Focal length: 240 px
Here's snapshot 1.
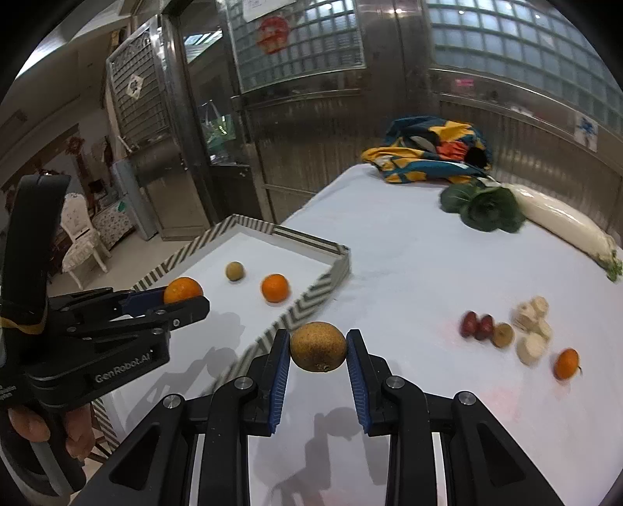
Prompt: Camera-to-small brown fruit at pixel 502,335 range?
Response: About 17.3 cm.

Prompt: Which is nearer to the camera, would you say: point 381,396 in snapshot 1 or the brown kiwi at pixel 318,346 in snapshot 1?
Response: Point 381,396 in snapshot 1.

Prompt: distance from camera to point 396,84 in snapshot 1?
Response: About 48.6 cm.

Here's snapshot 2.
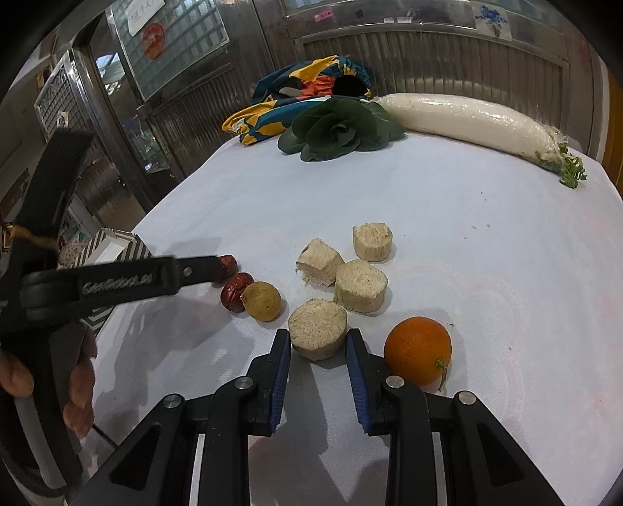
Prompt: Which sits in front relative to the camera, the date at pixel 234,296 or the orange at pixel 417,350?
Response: The orange.

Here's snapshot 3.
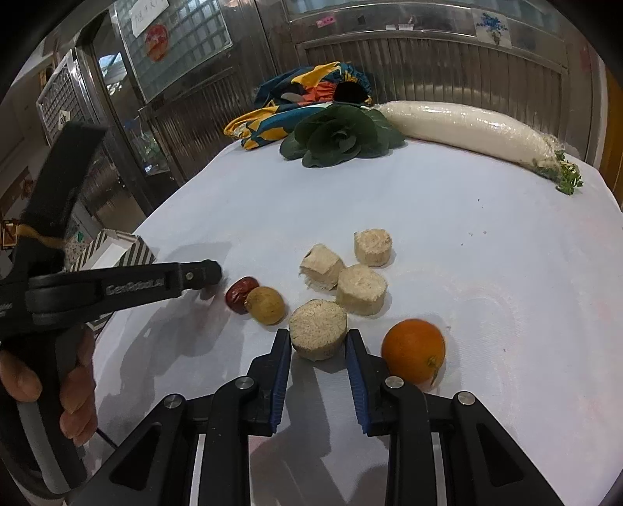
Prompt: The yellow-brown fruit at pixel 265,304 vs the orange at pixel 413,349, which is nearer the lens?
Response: The orange.

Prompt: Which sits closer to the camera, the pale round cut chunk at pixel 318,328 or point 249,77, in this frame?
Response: The pale round cut chunk at pixel 318,328.

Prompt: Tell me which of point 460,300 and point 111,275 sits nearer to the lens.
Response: Point 111,275.

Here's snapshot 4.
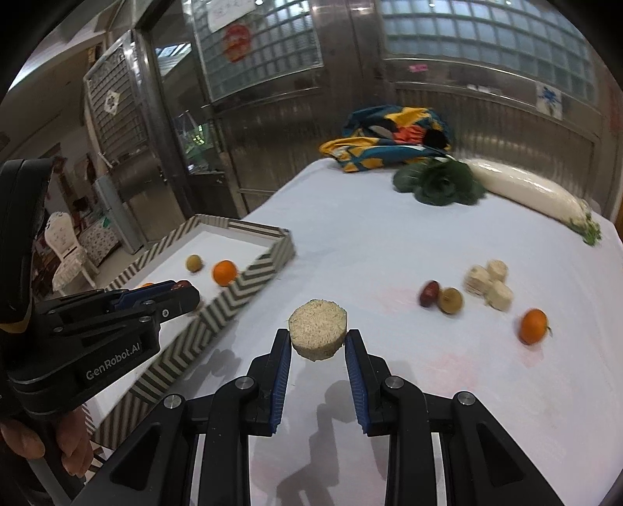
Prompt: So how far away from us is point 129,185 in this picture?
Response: About 162.2 cm.

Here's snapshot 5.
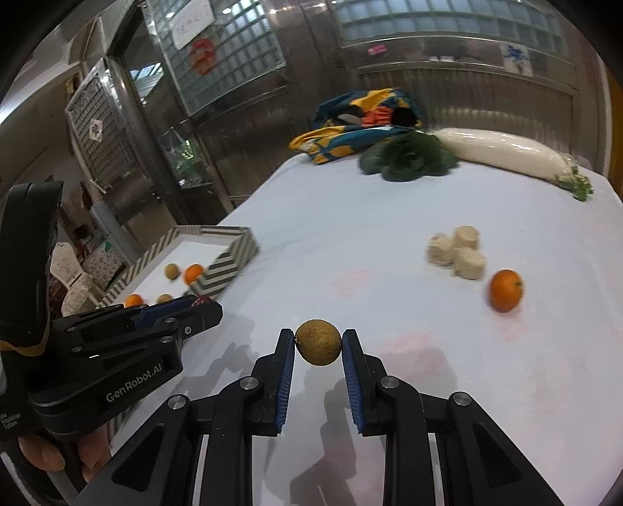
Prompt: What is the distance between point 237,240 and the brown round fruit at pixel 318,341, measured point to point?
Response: About 20.2 cm.

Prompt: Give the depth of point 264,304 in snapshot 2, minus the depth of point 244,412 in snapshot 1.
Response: 7.0 cm.

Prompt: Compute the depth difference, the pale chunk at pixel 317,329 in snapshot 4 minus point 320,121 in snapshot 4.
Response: About -57.2 cm.

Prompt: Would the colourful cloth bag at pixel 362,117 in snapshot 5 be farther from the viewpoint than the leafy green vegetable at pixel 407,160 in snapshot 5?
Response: Yes.

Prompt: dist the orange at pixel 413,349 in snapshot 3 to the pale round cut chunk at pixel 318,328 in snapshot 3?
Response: About 4.7 cm.

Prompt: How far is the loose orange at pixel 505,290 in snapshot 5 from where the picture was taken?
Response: About 14.0 cm.

